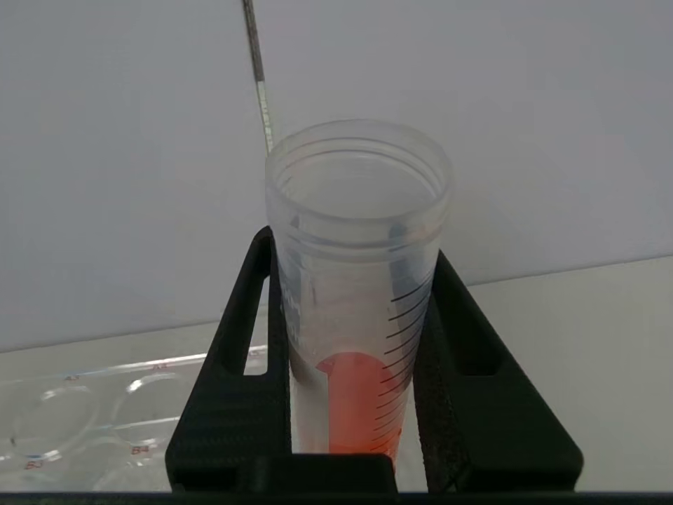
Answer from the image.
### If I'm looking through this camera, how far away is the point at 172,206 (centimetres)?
The depth is 26.3 centimetres.

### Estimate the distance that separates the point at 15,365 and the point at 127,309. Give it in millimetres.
93 millimetres or so.

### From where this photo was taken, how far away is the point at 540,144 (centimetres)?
About 27.5 centimetres.

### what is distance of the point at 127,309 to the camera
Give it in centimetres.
About 30.6 centimetres from the camera.

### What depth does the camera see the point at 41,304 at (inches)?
The depth is 11.6 inches.

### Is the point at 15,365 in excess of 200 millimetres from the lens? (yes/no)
yes

